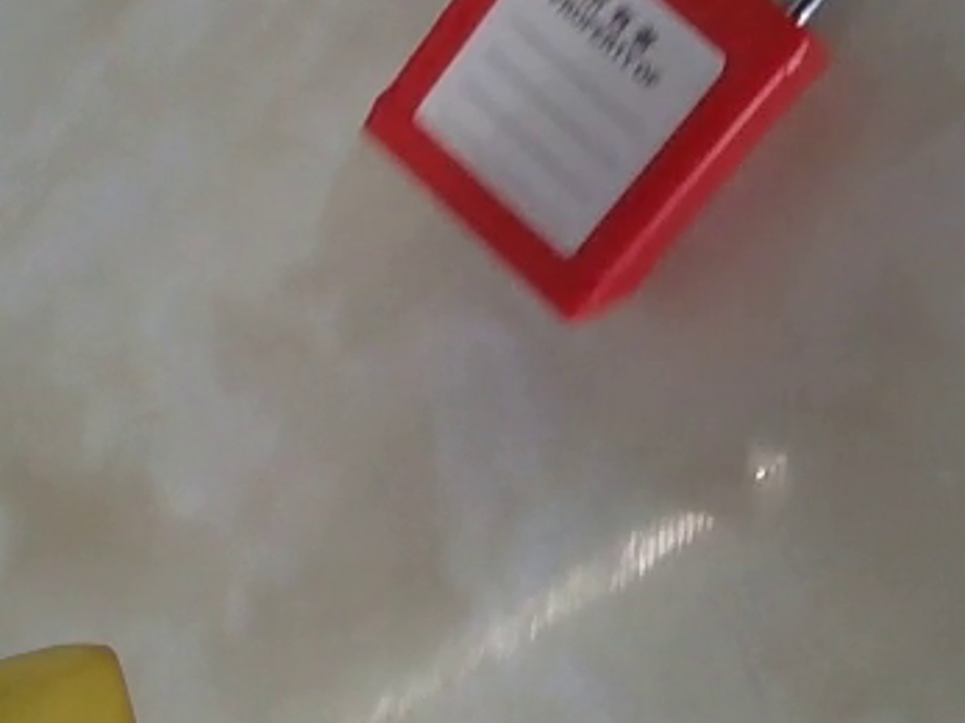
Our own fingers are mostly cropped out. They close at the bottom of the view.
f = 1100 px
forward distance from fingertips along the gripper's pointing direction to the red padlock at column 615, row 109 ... 0.057 meters
